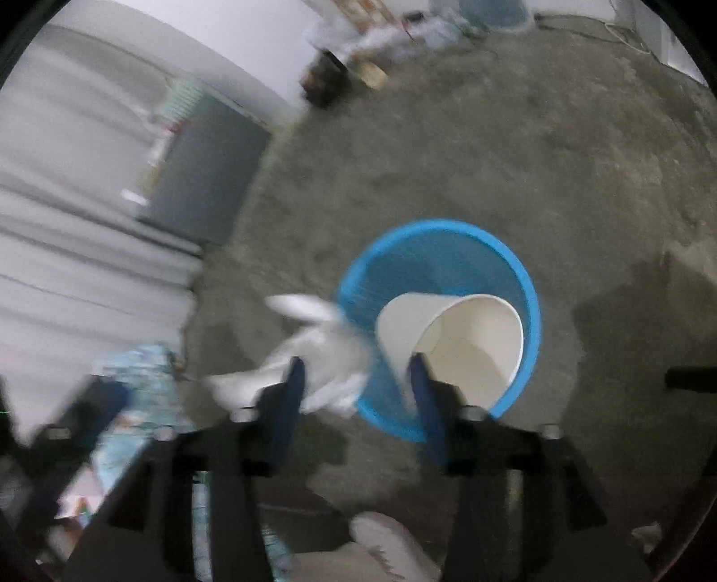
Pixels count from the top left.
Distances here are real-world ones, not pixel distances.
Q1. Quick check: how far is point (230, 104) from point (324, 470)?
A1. approx. 1.366 meters

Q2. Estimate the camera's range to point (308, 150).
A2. approx. 0.870 meters

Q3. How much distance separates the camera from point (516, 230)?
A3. approx. 0.433 meters

